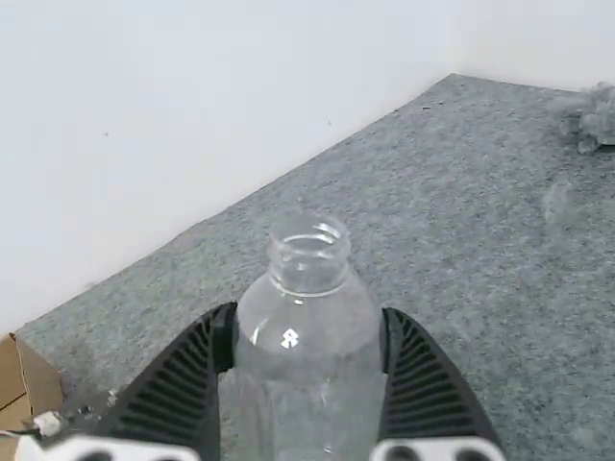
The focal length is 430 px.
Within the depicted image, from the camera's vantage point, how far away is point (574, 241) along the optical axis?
304 millimetres

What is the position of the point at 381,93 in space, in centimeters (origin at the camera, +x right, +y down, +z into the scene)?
(8.5, -17.8, 56.1)

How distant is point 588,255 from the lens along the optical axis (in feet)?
0.96

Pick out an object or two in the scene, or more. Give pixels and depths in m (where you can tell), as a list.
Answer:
- uncapped clear bottle [306, 288]
- white wall [193, 96]: 0.452 m

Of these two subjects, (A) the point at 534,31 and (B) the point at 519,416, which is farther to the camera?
(A) the point at 534,31

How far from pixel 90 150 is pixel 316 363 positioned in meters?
0.40

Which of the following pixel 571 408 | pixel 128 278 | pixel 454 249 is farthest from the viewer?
pixel 128 278

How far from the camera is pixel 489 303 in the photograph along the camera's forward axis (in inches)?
11.30

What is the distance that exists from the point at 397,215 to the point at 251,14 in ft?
0.85

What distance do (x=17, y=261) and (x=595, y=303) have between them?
0.49 metres

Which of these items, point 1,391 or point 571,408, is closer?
point 571,408

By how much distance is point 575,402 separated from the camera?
22.3cm

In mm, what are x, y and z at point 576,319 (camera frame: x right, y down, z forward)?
(154, 52, 259)

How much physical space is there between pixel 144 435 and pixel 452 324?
0.781ft

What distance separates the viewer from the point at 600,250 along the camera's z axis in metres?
0.29

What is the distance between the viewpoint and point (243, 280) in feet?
1.28

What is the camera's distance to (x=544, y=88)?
0.49 meters

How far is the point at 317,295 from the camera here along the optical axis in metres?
0.11
